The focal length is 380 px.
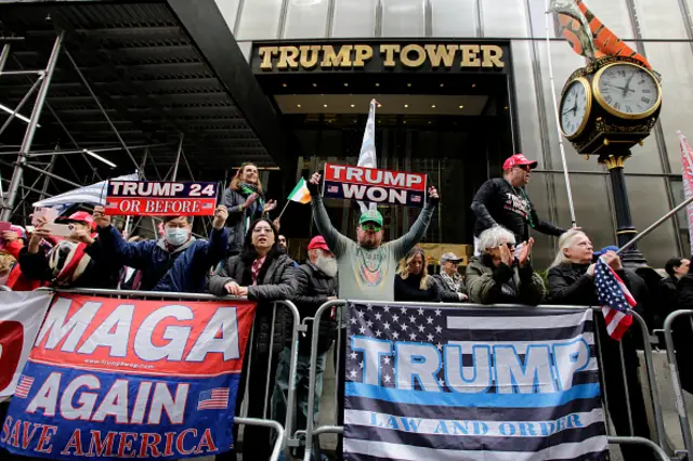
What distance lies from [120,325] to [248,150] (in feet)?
28.3

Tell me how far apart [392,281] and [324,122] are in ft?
38.5

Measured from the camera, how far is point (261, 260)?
3.67 meters

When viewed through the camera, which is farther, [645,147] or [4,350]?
[645,147]

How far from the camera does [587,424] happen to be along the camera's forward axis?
273 centimetres

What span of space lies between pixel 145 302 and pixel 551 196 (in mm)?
10173

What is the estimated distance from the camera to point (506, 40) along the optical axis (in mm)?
11516

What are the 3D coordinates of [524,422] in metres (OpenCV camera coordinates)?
(1.27, 1.37, 2.67)

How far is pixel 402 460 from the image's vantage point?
2.58 m

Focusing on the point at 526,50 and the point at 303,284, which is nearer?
the point at 303,284

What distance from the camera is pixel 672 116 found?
10.7 m

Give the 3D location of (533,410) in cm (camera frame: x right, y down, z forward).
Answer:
(135, 130, 271)

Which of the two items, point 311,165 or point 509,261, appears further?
point 311,165

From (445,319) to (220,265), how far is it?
2232 millimetres

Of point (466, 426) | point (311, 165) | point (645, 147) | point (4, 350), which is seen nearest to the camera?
point (466, 426)

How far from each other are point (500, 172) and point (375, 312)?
984 cm

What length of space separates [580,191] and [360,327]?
964 centimetres

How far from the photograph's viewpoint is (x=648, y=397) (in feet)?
11.5

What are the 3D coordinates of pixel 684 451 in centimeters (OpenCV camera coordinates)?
(249, 163, 276)

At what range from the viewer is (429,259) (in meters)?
13.4

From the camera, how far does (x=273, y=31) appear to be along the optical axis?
12719mm

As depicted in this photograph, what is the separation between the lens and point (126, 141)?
10.4 meters

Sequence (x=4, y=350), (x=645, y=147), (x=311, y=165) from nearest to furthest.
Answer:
(x=4, y=350) < (x=645, y=147) < (x=311, y=165)
